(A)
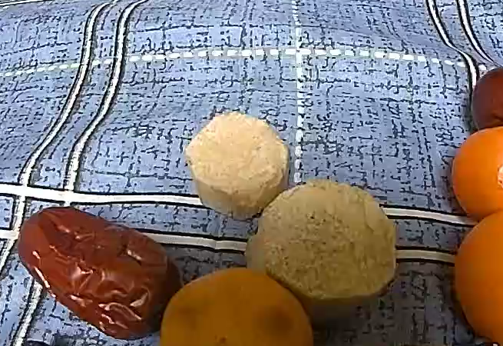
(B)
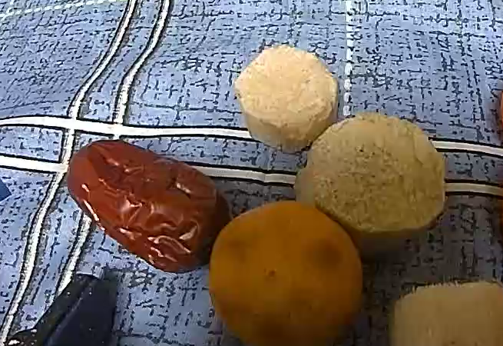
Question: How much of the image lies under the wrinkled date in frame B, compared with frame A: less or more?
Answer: more

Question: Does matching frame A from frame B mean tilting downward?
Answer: no

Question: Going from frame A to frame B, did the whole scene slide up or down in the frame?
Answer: up

